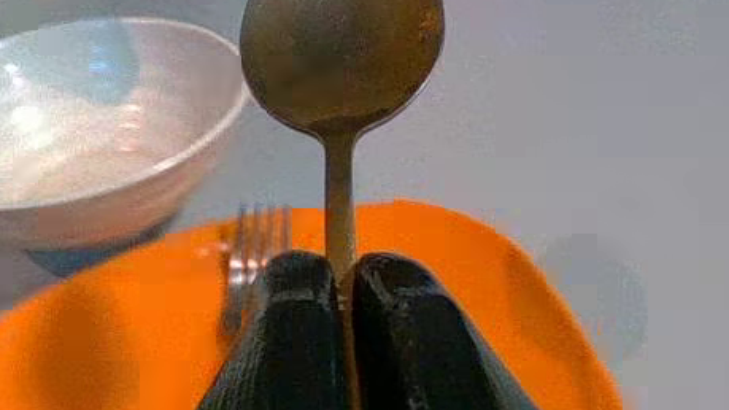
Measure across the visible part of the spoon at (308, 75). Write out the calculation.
Physical span: about 3.6 cm
Edges: (242, 48), (396, 111)
Span in pixels = sqrt((396 - 242)^2 + (111 - 48)^2) = 166 px
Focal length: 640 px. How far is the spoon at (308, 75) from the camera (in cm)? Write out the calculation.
Distance = focal length * physical span / span in pixels = 640 * 3.6 / 166 = 13.9 cm
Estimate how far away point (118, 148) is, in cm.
31.4
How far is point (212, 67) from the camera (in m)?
0.28
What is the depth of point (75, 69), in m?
0.32
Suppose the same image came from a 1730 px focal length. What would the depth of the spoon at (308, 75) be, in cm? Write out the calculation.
Distance = focal length * physical span / span in pixels = 1730 * 3.6 / 166 = 37.5 cm
